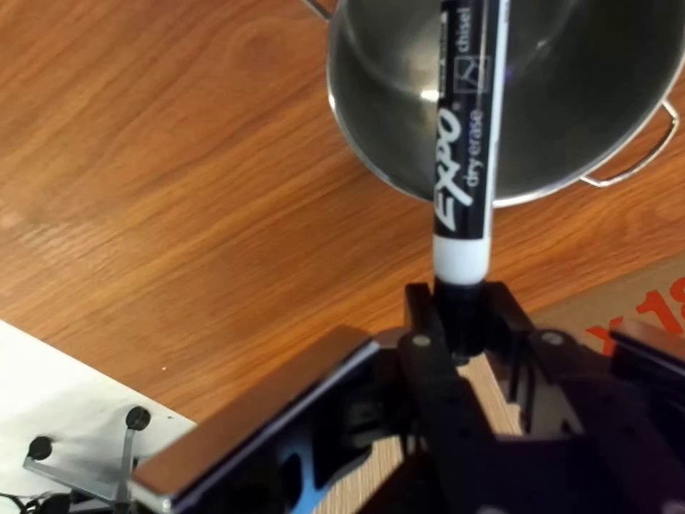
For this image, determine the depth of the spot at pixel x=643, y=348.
0.114 metres
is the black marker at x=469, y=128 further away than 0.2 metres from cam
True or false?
false
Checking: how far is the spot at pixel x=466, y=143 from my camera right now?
0.131 metres
